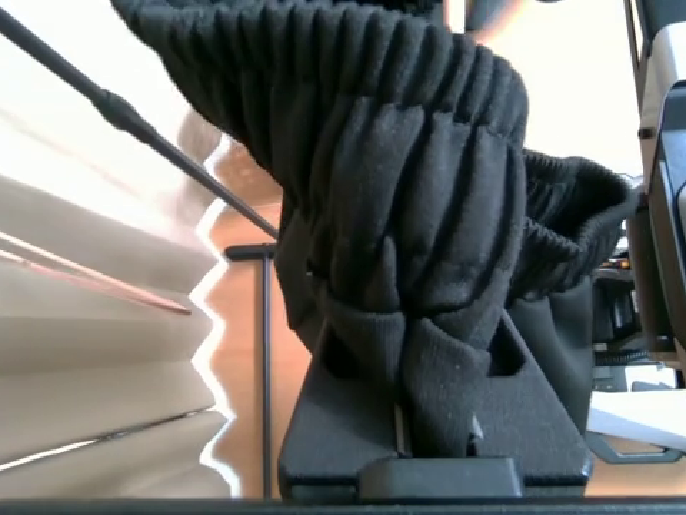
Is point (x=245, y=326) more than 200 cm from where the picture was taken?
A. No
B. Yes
A.

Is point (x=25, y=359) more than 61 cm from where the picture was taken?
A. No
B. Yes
B.

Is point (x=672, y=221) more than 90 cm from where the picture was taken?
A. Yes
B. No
B.

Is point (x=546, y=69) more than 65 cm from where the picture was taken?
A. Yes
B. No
A.

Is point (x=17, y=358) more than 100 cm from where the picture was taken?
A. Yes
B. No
B.

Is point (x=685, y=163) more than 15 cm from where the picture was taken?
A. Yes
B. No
A.

